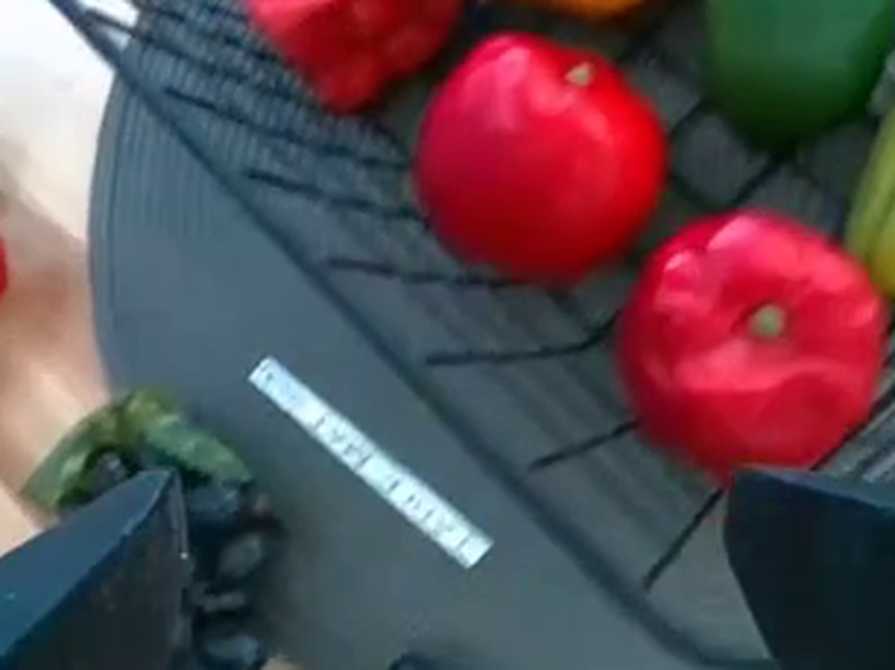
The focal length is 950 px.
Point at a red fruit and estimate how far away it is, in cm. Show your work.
Position in the image: (753, 317)
Edges: (634, 288), (870, 405)
Span in the image = √((870 - 634)² + (405 - 288)²) = 263 px
Actual span ≈ 6.1 cm
Depth = focal length · actual span / span in the image = 950 · 6.1 / 263 = 22.0 cm
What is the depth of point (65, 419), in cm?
35.0
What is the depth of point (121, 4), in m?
0.37
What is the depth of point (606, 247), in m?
0.25
